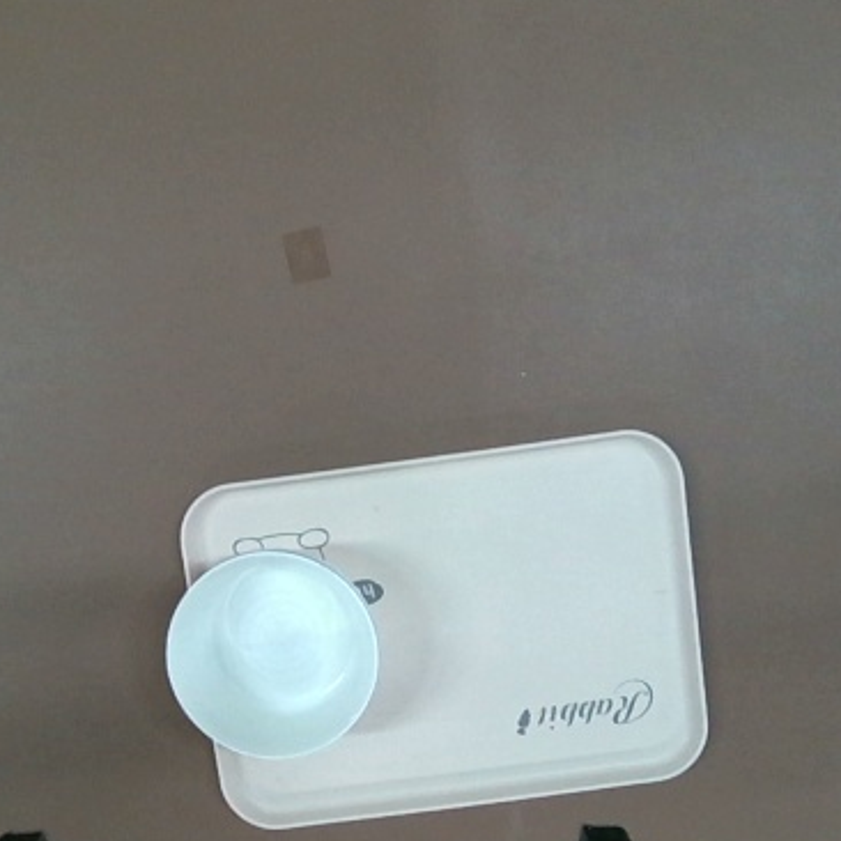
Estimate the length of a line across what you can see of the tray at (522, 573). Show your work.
Real size ≈ 21.9 cm
Edges: (425, 460), (471, 804)
Size in the image = √((471 - 425)² + (804 - 460)²) = 347 px
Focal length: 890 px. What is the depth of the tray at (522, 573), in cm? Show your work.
Distance from the camera = focal length · real size / size in the image = 890 · 21.9 / 347 = 56.2 cm
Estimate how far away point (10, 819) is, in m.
0.57
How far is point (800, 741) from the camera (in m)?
0.56
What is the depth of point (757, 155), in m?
0.52
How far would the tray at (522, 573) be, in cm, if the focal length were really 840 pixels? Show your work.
Distance from the camera = focal length · real size / size in the image = 840 · 21.9 / 347 = 53.0 cm
